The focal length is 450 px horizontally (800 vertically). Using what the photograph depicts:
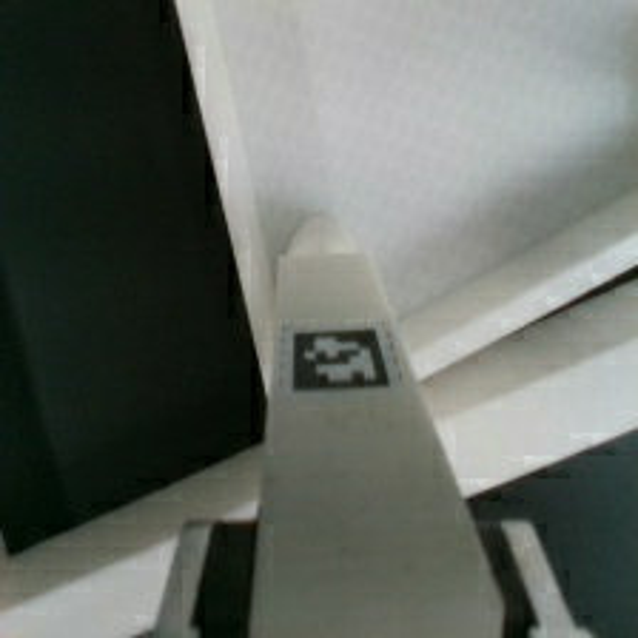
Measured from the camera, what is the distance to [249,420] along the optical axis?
0.669 feet

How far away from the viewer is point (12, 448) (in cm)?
20.8

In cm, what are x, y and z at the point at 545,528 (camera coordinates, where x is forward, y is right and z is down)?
(20.9, 10.3, 5.6)

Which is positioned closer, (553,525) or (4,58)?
(4,58)

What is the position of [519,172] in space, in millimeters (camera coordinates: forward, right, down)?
(182, 79, -32)

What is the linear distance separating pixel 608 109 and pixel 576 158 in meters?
0.015

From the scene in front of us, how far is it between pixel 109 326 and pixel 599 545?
23.0 cm

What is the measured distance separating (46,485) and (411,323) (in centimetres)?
17.3

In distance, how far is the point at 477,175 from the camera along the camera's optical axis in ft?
0.600

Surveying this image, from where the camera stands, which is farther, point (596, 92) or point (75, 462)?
point (75, 462)

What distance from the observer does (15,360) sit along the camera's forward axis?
0.201 metres

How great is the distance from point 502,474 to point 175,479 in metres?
0.142

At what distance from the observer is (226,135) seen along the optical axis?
0.169m

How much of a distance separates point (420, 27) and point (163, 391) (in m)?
0.139

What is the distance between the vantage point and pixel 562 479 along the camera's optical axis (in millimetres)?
205

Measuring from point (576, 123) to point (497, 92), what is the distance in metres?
0.033

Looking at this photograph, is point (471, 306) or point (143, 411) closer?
point (471, 306)

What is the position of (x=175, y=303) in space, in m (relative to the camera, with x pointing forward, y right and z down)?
(0.196, -0.064, -0.003)

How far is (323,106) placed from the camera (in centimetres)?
18.0

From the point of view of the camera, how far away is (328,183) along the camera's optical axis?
0.607 feet

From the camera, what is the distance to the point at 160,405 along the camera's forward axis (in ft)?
0.668
